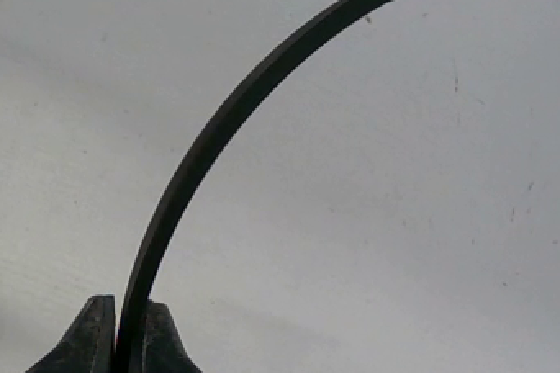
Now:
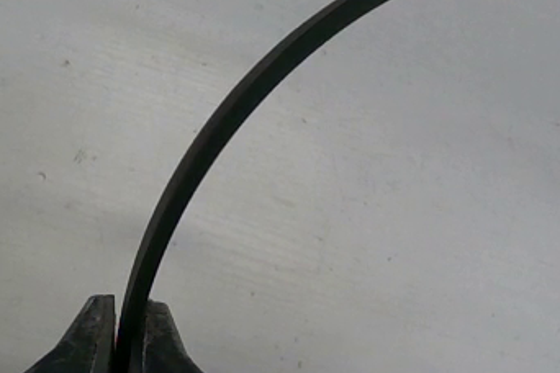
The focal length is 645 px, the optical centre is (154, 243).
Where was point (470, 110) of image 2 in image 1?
[274, 196]
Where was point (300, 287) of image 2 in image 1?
hidden
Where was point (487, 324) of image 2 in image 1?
[280, 352]
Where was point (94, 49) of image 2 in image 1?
[1, 135]
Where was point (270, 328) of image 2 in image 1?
hidden
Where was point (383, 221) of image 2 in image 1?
[211, 275]
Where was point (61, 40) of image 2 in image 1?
out of view
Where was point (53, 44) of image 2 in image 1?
out of view
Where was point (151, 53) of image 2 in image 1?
[45, 140]
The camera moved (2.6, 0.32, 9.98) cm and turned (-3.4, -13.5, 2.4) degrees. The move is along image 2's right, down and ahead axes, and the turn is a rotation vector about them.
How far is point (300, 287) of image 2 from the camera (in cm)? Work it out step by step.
In image 1: hidden, so can't triangulate
Estimated depth ~ 31.7 cm
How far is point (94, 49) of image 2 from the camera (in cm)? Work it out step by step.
In image 1: (1, 135)
Lens distortion: small
Without the rotation = (1, 135) rotated by (3.4, 13.5, -2.4) degrees = (150, 102)
Disparity in x = 150 - 94 = 56 px
Pixels from centre = 150 - 154 = -4 px
Depth = (focal length * move right - pixels from centre * move ahead) / disparity = (645 * 2.6 - (-4) * 9.98) / 56 = (1677 - (-39.92)) / 56 = 1716.92 / 56 = 30.7 cm
